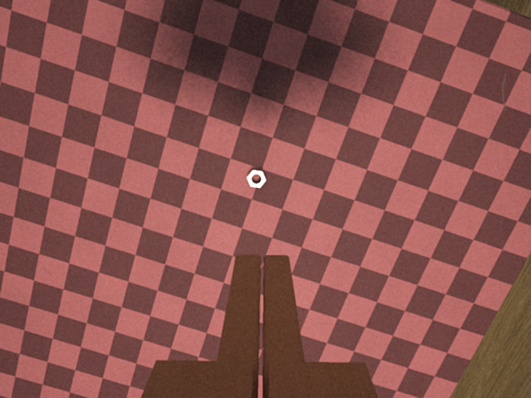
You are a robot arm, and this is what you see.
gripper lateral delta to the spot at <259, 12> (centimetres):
left: 0.2
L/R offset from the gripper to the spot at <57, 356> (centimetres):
left: 19.0
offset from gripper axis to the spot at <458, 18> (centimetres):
right: 13.9, then up: 11.6
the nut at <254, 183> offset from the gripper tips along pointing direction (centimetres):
16.6
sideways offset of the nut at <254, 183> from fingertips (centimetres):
left: 0.7
